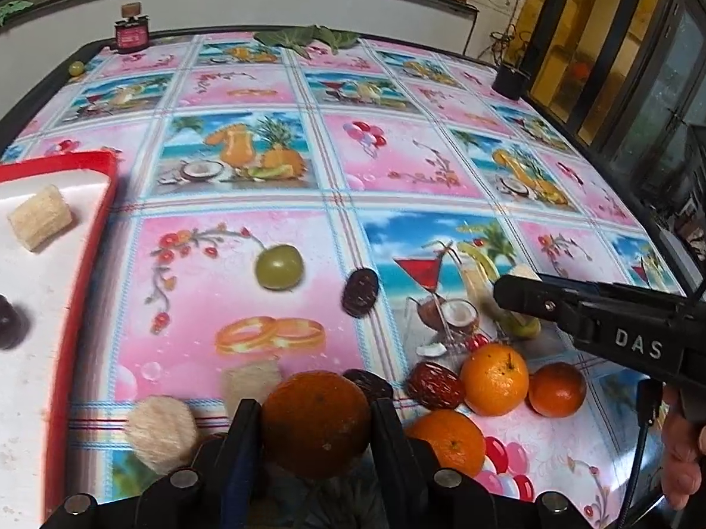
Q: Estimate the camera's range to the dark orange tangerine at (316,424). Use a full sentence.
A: From the viewpoint of this photo, the dark orange tangerine at (316,424) is 4.1 inches away.
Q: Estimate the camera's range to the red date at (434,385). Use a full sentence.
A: From the viewpoint of this photo, the red date at (434,385) is 6.3 inches away.
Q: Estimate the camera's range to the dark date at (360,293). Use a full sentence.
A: From the viewpoint of this photo, the dark date at (360,293) is 7.4 inches away.
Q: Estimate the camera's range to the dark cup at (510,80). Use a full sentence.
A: From the viewpoint of this photo, the dark cup at (510,80) is 19.2 inches away.
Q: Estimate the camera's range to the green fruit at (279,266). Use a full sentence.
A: From the viewpoint of this photo, the green fruit at (279,266) is 7.4 inches away.
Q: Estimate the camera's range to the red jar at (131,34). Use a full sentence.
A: From the viewpoint of this photo, the red jar at (131,34) is 16.1 inches away.
